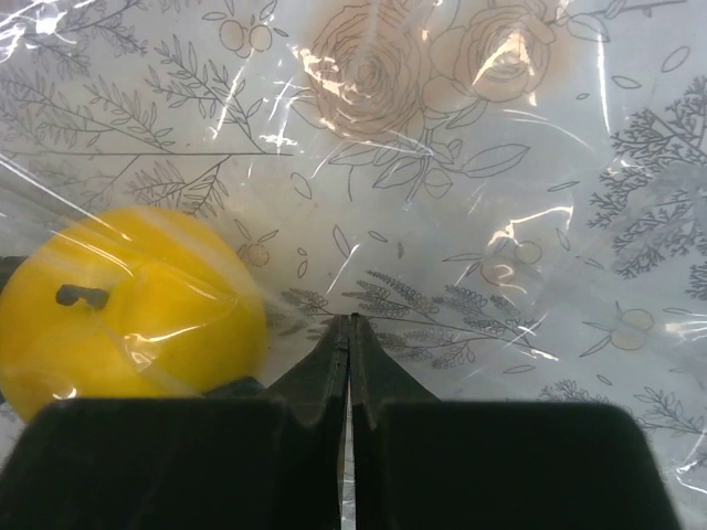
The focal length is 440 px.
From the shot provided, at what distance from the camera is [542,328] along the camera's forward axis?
149 mm

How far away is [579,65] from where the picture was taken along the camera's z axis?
4.78 inches

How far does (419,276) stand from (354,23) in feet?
0.277

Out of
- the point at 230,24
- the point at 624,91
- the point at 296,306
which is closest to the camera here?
the point at 624,91

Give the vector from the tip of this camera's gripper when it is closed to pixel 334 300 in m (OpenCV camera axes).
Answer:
(-0.006, -0.007, 0.017)

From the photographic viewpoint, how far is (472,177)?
0.455 ft

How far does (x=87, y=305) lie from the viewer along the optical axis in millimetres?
124

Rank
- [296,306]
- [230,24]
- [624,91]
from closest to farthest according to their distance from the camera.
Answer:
[624,91] → [230,24] → [296,306]

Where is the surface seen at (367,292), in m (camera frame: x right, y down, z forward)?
(0.005, 0.008, 0.161)

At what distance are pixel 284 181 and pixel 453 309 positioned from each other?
7.6cm

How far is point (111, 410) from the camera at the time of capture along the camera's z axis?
34 mm

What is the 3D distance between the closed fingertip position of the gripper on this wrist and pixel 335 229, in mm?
35

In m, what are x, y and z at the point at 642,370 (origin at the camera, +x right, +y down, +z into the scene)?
(0.097, 0.034, 0.144)

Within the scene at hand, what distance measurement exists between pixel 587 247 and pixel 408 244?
0.057 metres

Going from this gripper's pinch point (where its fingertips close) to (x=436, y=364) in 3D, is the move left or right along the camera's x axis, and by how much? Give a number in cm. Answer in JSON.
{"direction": "right", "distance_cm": 3.3}

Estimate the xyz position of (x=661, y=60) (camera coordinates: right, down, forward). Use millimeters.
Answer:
(83, -57, 116)

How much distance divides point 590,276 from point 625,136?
44 millimetres

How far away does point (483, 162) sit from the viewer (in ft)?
0.447

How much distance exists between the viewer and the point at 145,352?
120mm

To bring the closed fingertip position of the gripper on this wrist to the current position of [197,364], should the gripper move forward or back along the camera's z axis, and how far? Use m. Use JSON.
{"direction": "back", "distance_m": 0.024}

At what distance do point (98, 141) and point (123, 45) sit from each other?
1.51 inches

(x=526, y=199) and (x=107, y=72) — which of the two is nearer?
(x=526, y=199)

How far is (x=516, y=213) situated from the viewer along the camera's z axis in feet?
0.455

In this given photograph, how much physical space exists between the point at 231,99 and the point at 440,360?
0.395ft

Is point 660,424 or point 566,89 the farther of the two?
point 660,424

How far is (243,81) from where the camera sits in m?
0.148
